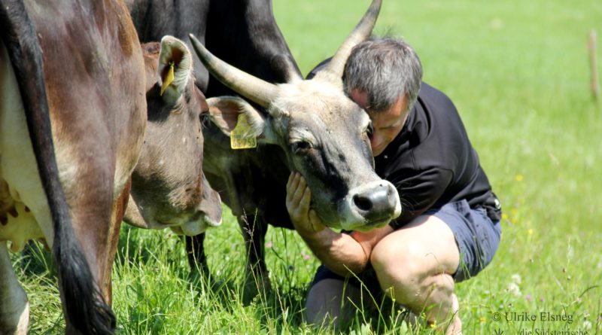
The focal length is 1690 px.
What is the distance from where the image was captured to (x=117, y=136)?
19.8 feet

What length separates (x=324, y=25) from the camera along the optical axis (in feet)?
184

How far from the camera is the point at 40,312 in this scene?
8617 millimetres

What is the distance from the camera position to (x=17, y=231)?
651cm

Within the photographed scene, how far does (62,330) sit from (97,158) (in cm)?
273

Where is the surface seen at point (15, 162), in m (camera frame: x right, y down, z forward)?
(-0.93, -0.01, 5.50)

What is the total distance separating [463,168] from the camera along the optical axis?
9.75 m

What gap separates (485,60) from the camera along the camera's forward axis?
1768 inches

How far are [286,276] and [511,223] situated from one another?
4.70 meters

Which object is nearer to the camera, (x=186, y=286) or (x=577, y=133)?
(x=186, y=286)

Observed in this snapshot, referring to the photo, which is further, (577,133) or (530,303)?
(577,133)

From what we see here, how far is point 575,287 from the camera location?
10.4 metres

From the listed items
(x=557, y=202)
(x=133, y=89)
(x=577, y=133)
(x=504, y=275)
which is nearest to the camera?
(x=133, y=89)

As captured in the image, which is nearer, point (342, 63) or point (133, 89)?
point (133, 89)

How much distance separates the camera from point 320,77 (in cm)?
991

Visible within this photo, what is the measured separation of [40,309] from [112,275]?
703 mm

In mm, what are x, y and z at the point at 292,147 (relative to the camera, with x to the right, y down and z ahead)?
(-48, -110, 9461)

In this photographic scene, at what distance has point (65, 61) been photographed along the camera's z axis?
555 centimetres

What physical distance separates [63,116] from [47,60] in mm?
188

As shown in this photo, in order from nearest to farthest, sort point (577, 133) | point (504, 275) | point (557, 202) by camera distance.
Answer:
1. point (504, 275)
2. point (557, 202)
3. point (577, 133)

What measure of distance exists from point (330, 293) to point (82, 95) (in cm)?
427

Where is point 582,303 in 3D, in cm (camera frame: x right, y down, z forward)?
(163, 78, 978)

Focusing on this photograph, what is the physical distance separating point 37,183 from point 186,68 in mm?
3118
